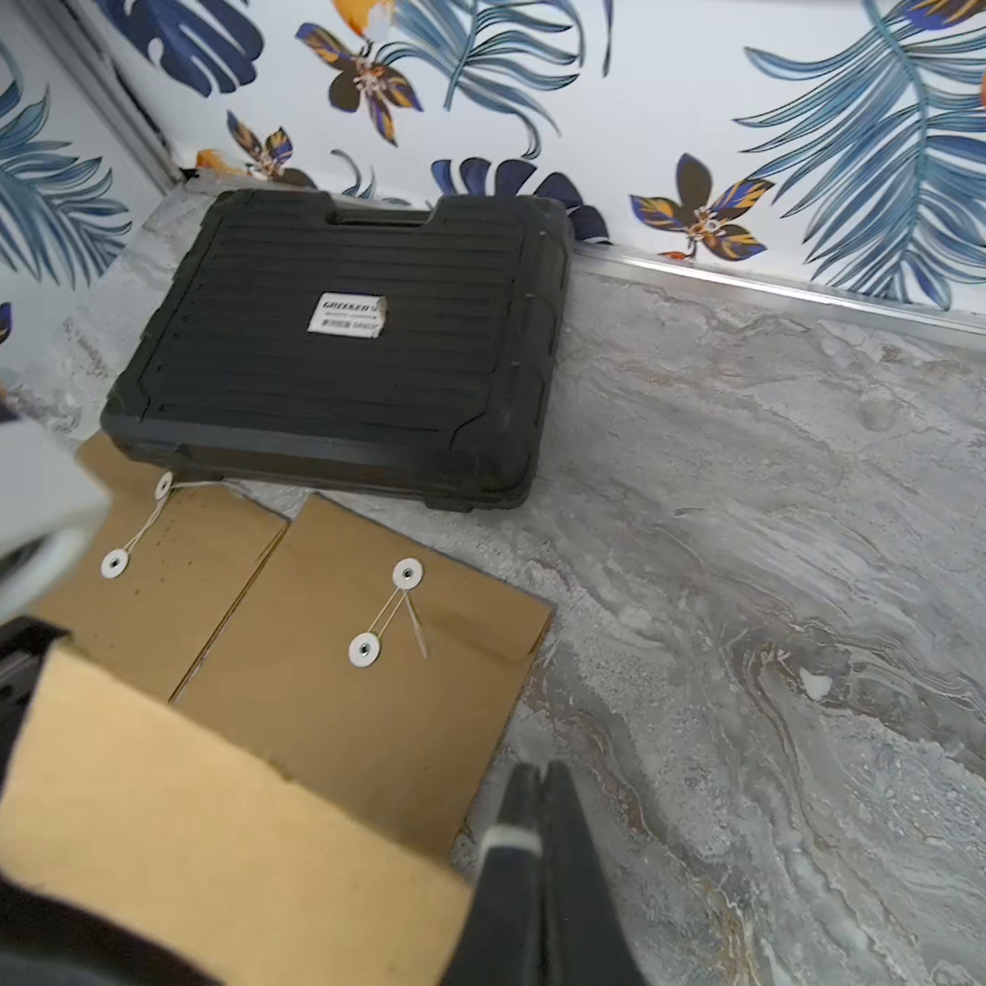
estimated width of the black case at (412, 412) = 35.9 cm
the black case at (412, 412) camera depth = 42.6 cm
